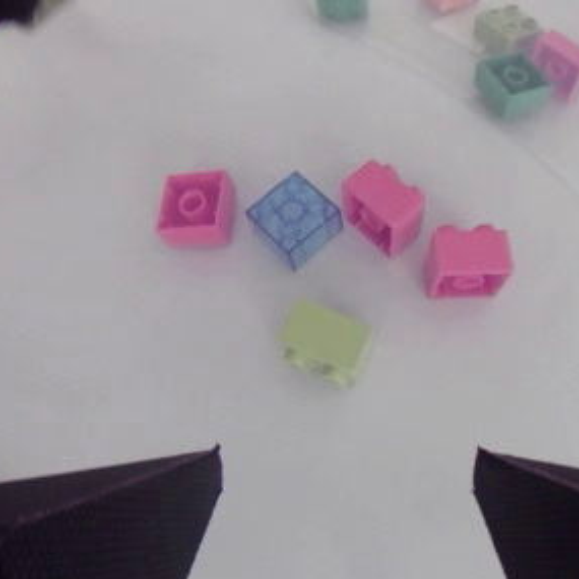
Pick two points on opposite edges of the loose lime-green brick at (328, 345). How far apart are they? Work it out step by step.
True size ≈ 3.2 cm
Endpoints: (283, 327), (363, 359)
Apparent size = √((363 − 283)² + (359 − 327)²) = 86 px
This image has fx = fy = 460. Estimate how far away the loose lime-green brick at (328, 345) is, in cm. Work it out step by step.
Depth = focal length × true size / apparent size = 460 × 3.2 / 86 = 17.1 cm
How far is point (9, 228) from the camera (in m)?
0.229
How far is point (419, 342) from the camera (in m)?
0.201
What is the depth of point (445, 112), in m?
0.229
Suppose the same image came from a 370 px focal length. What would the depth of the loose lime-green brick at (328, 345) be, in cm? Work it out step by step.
Depth = focal length × true size / apparent size = 370 × 3.2 / 86 = 13.8 cm
